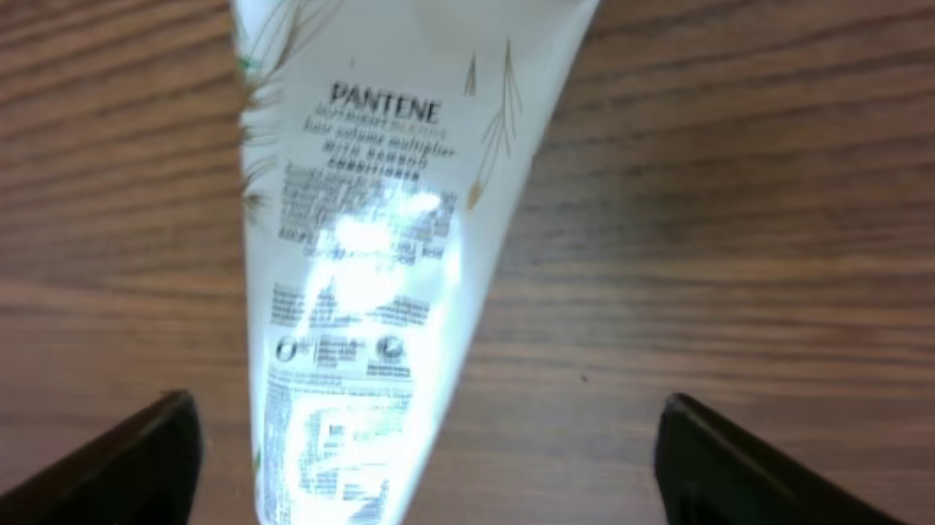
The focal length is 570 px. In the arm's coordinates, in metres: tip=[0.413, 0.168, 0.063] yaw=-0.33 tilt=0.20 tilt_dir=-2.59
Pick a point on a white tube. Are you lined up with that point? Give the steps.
White tube: pixel (414, 11)
Where the gripper would land: (461, 205)
Error right in the picture ≈ -0.010 m
Error up in the picture ≈ 0.053 m
Picture right, in the arm's axes = (cos(yaw), sin(yaw)) = (cos(-0.33), sin(-0.33)) = (0.946, -0.324)
Picture up, in the arm's axes = (-sin(yaw), cos(yaw)) = (0.324, 0.946)
Move = error right × picture right + error up × picture up = -0.010 × (0.946, -0.324) + 0.053 × (0.324, 0.946) = (0.008, 0.053) m
Goal = tip + move = (0.413, 0.168) + (0.008, 0.053) = (0.421, 0.221) m
Length of the move = √(0.008² + 0.053²) = 0.054 m
Lined up (within 0.02 m)? 0.054 ≥ 0.02, so no
